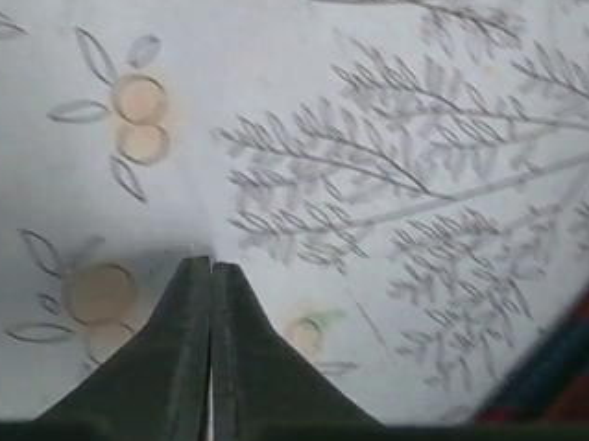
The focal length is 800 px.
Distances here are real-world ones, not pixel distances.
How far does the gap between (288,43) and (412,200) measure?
4.3 cm

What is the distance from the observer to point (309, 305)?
0.164m

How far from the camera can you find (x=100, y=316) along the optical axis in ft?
0.478

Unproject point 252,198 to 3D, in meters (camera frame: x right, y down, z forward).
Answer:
(-0.009, -0.005, 0.156)

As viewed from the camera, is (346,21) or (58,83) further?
(346,21)

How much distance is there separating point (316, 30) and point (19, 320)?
0.262ft

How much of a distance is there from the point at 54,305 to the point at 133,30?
52 millimetres

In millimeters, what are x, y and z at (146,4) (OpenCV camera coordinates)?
(-28, -40, 143)

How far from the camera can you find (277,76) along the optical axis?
6.14 inches

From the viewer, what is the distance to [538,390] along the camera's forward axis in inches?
7.44

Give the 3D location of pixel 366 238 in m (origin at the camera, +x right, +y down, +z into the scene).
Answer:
(0.015, 0.004, 0.168)

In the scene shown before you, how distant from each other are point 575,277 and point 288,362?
0.383ft

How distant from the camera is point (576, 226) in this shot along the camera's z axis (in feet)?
0.630

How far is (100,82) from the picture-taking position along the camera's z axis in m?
0.141

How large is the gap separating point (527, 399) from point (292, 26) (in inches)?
3.95

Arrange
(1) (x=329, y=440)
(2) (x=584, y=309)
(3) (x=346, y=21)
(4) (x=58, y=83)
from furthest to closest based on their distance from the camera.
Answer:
(2) (x=584, y=309) → (3) (x=346, y=21) → (4) (x=58, y=83) → (1) (x=329, y=440)

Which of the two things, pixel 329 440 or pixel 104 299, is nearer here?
pixel 329 440

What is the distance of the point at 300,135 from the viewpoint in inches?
6.27

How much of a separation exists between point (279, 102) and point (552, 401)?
0.096 metres

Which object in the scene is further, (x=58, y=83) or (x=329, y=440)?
(x=58, y=83)

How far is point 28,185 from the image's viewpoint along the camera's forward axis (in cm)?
13.8

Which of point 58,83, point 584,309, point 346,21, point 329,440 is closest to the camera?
point 329,440

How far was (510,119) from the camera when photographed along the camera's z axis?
0.181 meters
